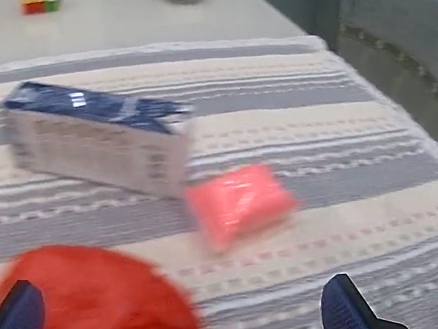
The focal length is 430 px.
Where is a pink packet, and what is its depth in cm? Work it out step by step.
Pixel: (241, 203)
Edges: (197, 224), (278, 181)
Span in the image = √((278 − 197)² + (224 − 181)²) = 92 px
Physical span ≈ 5.9 cm
Distance from the camera = focal length × physical span / span in the image = 430 × 5.9 / 92 = 27.6 cm
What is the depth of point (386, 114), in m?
0.394
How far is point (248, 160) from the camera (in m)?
0.330
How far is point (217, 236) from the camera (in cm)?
25.7
